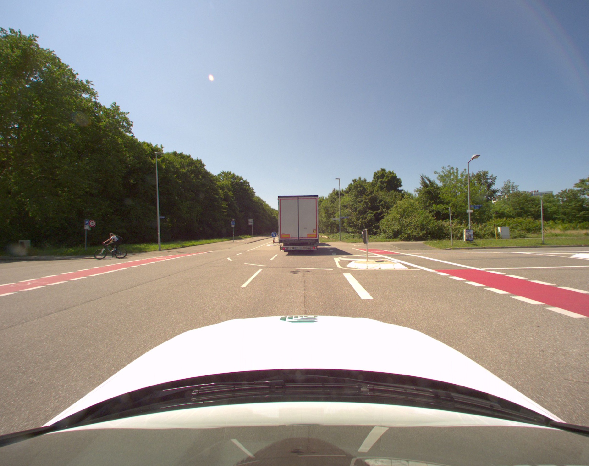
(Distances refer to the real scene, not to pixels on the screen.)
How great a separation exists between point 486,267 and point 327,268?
5688 mm

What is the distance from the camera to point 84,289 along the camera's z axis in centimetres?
661

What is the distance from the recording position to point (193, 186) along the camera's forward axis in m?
42.0

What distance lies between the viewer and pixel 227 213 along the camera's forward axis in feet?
189

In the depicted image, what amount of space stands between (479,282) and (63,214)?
34.7 metres

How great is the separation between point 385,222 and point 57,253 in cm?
3174

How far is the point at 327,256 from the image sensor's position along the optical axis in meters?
13.6

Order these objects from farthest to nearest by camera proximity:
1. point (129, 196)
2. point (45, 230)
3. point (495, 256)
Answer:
point (129, 196)
point (45, 230)
point (495, 256)

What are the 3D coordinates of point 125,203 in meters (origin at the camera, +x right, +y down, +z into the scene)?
(-22.23, -3.80, 30.61)

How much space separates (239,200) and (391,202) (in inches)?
1845

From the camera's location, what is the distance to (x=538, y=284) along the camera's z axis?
5823 millimetres

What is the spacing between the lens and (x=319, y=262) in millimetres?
11023

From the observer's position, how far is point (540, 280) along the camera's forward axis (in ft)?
20.4

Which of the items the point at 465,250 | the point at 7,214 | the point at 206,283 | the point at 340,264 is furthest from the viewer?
the point at 7,214

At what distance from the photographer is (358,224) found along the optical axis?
32.6m

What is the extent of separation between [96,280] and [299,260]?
8106mm

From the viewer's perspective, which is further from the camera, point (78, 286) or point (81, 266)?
point (81, 266)

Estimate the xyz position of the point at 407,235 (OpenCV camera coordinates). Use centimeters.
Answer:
(1203, 20, 2463)

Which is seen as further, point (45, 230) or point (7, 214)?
point (45, 230)

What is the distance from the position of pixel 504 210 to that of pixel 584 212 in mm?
19646

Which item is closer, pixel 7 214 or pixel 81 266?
pixel 81 266

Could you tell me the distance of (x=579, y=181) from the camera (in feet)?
60.0

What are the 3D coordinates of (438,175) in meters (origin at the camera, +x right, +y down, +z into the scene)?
(17.55, -6.93, 27.97)
